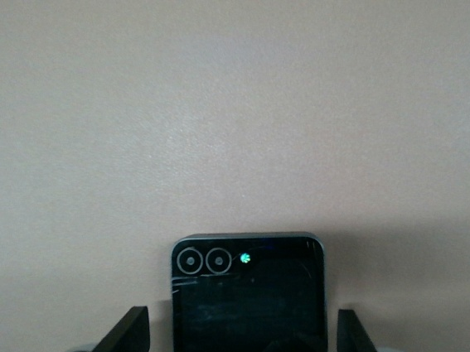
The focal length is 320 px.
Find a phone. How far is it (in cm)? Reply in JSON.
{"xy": [249, 306], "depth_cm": 14.8}
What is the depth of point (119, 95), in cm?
16.6
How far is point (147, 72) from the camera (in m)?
0.165
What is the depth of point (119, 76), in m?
0.166
